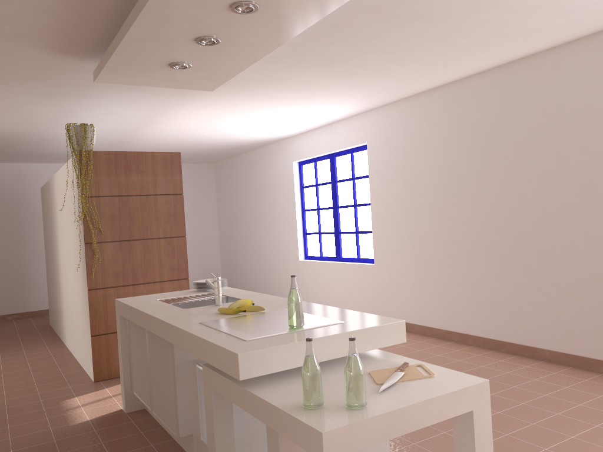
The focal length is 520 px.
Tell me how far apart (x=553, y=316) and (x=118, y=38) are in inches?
148

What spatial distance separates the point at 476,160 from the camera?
4771 millimetres

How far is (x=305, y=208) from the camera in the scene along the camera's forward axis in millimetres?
7663

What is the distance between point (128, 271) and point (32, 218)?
4784 mm

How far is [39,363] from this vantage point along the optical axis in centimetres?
531

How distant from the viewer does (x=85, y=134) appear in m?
4.45

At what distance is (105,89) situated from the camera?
4.43 m

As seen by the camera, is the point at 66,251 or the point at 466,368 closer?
the point at 466,368

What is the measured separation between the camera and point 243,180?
9.04 m

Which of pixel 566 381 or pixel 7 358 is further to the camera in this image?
pixel 7 358

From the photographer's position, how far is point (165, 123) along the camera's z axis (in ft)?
19.7

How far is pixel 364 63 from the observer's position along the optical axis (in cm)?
416

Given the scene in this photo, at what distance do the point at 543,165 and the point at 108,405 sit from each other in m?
3.85

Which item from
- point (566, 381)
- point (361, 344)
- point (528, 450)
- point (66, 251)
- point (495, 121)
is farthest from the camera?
point (66, 251)

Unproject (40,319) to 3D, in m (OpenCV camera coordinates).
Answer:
(-4.10, 1.46, 8.19)

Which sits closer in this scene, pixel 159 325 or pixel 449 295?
pixel 159 325

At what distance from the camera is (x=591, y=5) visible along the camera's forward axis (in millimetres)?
3239

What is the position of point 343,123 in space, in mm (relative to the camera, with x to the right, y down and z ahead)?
(522, -1273, 6468)

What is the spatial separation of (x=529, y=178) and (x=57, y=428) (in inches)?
158

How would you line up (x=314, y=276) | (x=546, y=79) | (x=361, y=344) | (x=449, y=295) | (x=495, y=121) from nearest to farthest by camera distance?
(x=361, y=344)
(x=546, y=79)
(x=495, y=121)
(x=449, y=295)
(x=314, y=276)

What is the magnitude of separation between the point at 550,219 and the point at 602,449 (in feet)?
6.46

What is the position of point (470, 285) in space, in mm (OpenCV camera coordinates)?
(1591, 562, 4909)

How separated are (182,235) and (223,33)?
2397 mm
